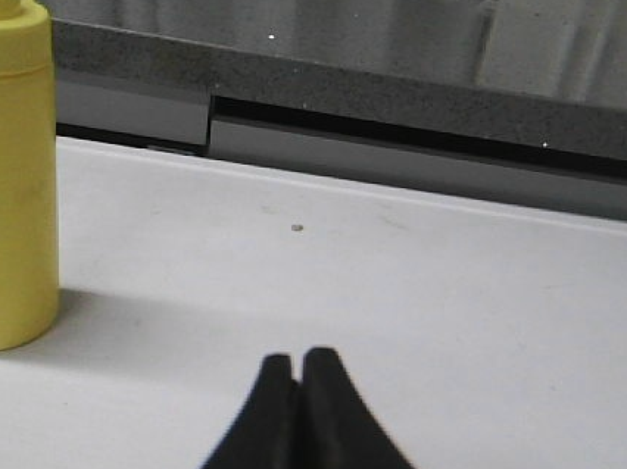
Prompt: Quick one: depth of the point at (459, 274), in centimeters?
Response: Approx. 49.2 centimeters.

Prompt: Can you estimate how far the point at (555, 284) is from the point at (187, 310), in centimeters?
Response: Approx. 25.1 centimeters.

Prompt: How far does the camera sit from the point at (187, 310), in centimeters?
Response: Approx. 41.2 centimeters.

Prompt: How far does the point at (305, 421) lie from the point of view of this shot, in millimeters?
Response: Approx. 92 millimeters.

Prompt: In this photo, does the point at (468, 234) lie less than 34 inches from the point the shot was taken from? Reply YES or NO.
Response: YES.

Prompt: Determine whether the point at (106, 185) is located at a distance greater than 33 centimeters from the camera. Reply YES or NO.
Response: YES.

